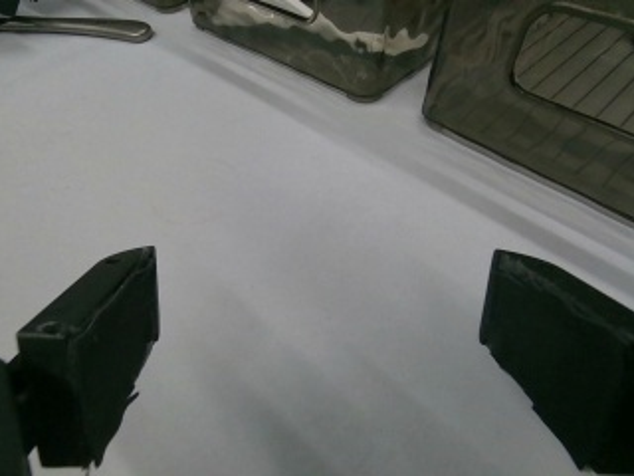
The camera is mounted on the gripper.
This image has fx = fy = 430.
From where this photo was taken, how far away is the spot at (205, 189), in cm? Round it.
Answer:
18 cm
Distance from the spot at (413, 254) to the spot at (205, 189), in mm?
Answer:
89 mm
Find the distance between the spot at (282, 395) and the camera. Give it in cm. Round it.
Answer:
13 cm
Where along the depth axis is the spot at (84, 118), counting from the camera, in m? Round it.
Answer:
0.22 m
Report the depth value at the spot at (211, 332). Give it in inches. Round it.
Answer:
5 in
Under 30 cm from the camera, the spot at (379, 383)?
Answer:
yes
